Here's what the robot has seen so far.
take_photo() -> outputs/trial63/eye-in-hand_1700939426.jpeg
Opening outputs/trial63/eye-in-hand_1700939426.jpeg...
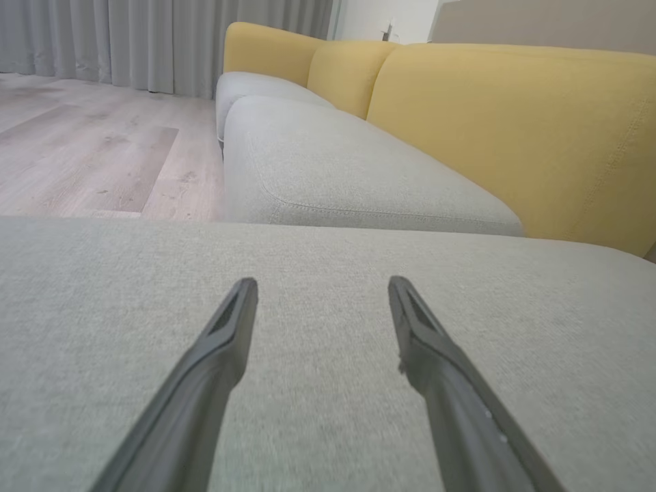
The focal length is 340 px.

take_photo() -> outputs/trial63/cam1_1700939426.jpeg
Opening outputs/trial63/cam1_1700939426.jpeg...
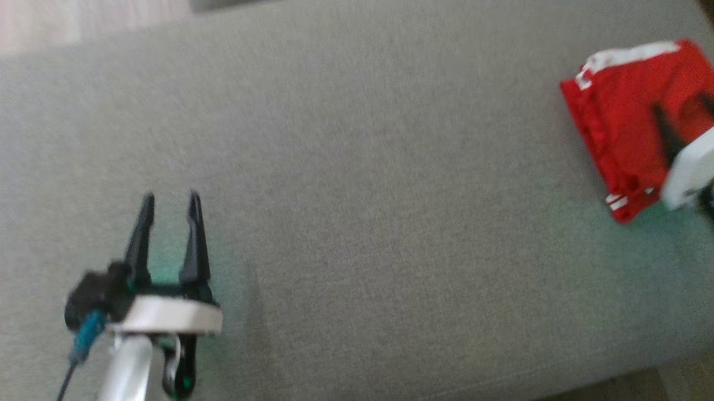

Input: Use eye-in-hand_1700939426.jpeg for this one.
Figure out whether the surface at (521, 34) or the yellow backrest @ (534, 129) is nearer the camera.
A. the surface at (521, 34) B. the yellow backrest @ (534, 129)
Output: B
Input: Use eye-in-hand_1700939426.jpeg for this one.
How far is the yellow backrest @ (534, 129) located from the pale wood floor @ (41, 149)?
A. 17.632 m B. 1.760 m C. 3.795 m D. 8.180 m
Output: B
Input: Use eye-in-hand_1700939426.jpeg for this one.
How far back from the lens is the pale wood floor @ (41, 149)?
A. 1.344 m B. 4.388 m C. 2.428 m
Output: A
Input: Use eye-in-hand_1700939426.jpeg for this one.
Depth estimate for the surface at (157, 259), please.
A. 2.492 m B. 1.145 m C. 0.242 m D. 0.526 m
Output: C
